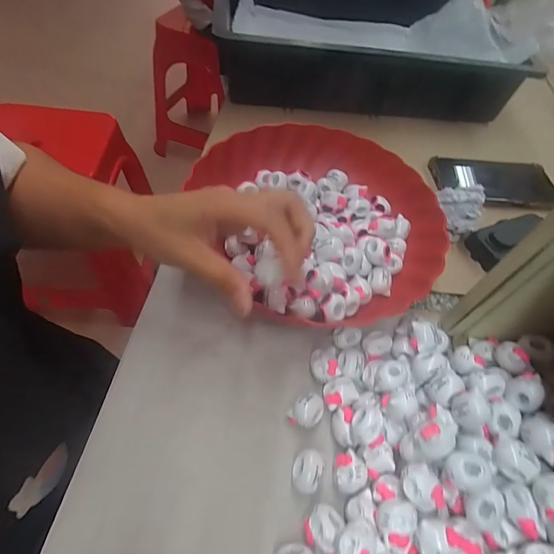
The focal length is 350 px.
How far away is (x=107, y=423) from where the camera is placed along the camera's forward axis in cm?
24.6

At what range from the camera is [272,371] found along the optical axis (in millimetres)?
289

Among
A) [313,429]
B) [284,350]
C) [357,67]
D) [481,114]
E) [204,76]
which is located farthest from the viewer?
[204,76]

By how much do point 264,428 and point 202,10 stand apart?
1164 millimetres

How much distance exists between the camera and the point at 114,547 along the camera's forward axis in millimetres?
222

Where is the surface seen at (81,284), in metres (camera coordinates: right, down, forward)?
(-0.520, 0.017, 0.972)

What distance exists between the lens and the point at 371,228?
344mm

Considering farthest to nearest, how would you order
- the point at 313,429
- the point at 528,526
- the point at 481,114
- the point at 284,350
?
the point at 481,114 > the point at 284,350 > the point at 313,429 > the point at 528,526

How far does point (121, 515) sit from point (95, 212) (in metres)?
0.19

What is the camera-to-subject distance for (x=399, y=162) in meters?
0.38

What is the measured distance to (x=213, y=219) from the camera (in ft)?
0.69

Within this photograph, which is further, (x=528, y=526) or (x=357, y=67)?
(x=357, y=67)

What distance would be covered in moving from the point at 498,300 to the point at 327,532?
0.633 feet

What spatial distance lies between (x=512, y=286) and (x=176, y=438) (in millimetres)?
255

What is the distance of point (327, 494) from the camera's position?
0.24 meters

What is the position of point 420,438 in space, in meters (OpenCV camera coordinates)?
(0.090, 0.101, 0.222)

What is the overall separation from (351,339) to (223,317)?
4.36 inches

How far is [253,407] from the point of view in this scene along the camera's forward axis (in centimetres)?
27.4

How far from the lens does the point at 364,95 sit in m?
0.47

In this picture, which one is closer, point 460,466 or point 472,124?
point 460,466

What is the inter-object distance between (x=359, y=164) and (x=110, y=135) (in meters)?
0.75

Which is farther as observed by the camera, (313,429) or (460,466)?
(313,429)

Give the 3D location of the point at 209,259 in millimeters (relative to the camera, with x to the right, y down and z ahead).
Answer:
(-40, -11, 216)
